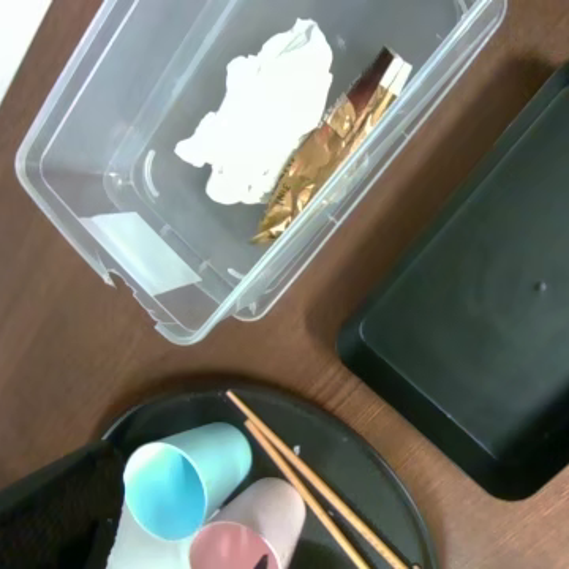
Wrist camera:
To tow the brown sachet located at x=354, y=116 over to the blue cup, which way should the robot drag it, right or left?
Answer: Left.
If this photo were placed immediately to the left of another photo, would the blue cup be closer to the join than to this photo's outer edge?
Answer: No.
